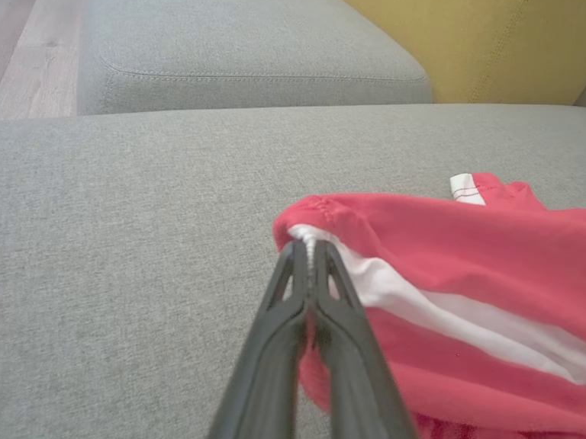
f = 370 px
**Tell me the distance from the viewpoint to pixel <149, 426>. Answer in centimeters. Roughly is fine.**
15 cm

**What's the range from the camera to pixel <165, 294>? Answer in centimeters. Roughly is fine.**
19 cm

**What depth does the camera see pixel <211, 401> at? Answer in centimeters. Roughly is fine.**
16 cm

**Give the depth of pixel <431, 379> relative to the camera. Answer in centimeters. Roughly is fine.**
13 cm

